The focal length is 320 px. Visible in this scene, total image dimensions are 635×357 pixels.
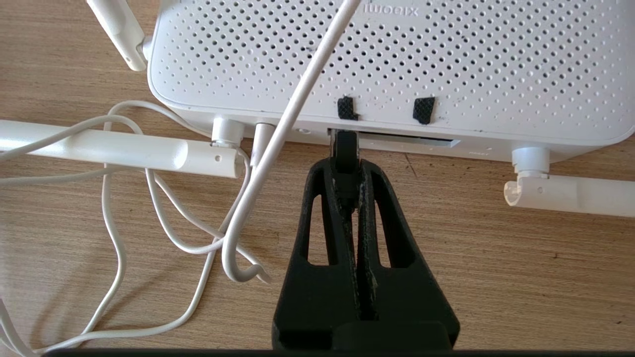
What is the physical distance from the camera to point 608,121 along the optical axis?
12.4cm

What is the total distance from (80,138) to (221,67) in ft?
0.24

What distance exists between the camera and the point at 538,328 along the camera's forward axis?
0.14 meters

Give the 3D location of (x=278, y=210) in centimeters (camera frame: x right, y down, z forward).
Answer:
(-2.1, 1.4, 16.2)

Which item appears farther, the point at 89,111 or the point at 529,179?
the point at 89,111

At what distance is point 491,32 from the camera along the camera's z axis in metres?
0.13

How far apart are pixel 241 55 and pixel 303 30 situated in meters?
0.03

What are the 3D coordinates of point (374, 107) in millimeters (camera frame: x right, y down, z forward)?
(22, -31, 131)

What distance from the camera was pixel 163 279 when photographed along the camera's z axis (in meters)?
0.16

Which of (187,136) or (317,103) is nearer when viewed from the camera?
(317,103)

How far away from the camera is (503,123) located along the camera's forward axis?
0.13m

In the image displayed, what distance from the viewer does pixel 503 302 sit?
0.485 feet

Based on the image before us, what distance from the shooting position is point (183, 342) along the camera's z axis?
0.15 meters

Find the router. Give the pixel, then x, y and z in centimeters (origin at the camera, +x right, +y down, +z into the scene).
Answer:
(387, 64), at (2.8, -5.0, 13.5)

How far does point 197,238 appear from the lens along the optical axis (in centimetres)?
16.0

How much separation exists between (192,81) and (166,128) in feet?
0.15

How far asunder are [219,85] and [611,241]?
0.19 m
